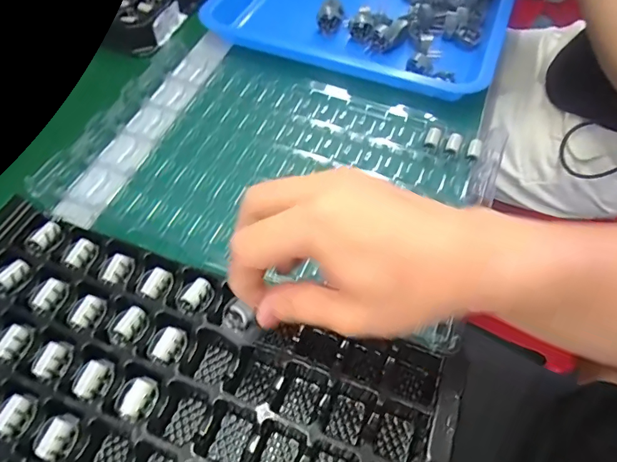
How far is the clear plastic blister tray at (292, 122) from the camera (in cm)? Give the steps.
Endpoints: (25, 186), (501, 134)
True size ~ 43.3 cm
Apparent size = sqrt((501 - 25)**2 + (186 - 134)**2) = 479 px
Focal length ~ 450 px
Depth = focal length * true size / apparent size = 450 * 43.3 / 479 = 40.7 cm
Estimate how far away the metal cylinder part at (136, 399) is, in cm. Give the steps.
Endpoints: (148, 377), (127, 419)
True size ~ 3.1 cm
Apparent size = sqrt((148 - 127)**2 + (419 - 377)**2) = 47 px
Depth = focal length * true size / apparent size = 450 * 3.1 / 47 = 29.7 cm
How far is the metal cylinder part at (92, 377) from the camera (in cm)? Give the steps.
Endpoints: (73, 379), (113, 379)
True size ~ 2.6 cm
Apparent size = 113 - 73 = 40 px
Depth = focal length * true size / apparent size = 450 * 2.6 / 40 = 29.2 cm
